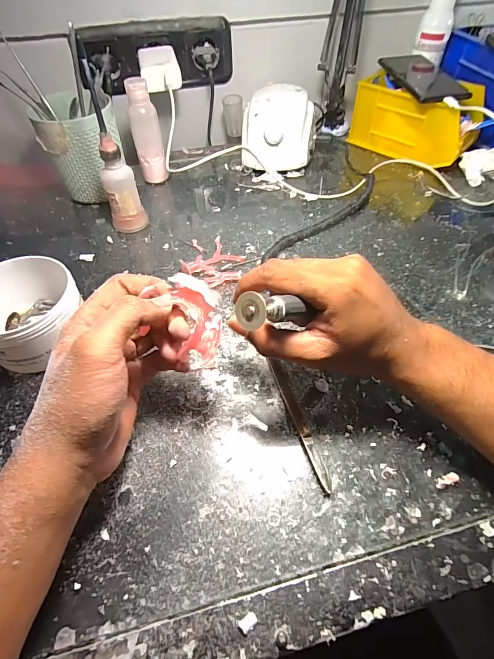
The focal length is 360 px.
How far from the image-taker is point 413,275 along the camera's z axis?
1.305 ft

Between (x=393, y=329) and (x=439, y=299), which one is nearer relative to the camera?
(x=393, y=329)

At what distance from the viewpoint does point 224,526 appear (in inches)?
9.62

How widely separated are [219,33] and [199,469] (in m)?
0.582

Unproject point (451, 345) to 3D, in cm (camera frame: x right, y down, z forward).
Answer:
(14.4, 1.1, 24.9)

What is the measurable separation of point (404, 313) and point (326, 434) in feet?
0.365

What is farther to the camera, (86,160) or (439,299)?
(86,160)

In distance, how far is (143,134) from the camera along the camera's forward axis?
1.547 ft

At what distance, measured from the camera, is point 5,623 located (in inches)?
6.73

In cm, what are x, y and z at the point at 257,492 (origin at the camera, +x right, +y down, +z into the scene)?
(0.7, 11.9, 25.9)

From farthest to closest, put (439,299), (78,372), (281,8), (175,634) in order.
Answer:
(281,8)
(439,299)
(175,634)
(78,372)

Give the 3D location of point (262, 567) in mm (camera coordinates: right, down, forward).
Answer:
(10, 154, 230)

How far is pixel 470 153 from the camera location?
1.698ft

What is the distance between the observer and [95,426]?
19.2 centimetres

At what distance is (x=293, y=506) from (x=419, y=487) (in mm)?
94

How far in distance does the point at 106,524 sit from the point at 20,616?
0.230 feet

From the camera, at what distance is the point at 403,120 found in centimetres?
51.5

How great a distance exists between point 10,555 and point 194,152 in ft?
1.867

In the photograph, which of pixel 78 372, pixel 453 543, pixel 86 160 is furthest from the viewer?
pixel 86 160

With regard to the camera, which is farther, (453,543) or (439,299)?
(439,299)

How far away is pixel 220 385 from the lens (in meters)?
0.313

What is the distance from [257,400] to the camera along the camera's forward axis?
30.3 centimetres

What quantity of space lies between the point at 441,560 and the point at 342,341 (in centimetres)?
15.8
